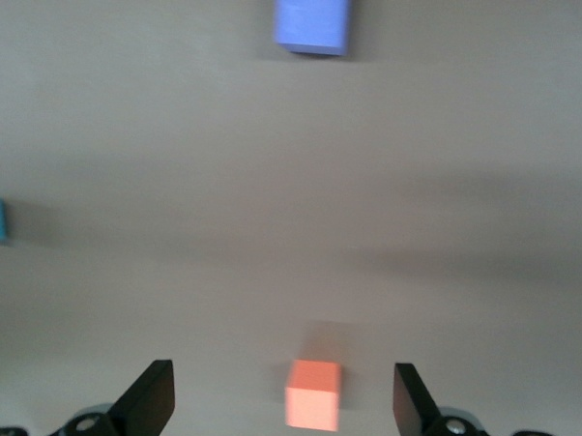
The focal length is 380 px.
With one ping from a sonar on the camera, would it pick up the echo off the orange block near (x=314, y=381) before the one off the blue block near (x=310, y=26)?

No

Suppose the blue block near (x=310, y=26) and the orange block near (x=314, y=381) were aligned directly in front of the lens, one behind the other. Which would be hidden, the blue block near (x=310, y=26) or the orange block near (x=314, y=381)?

The orange block

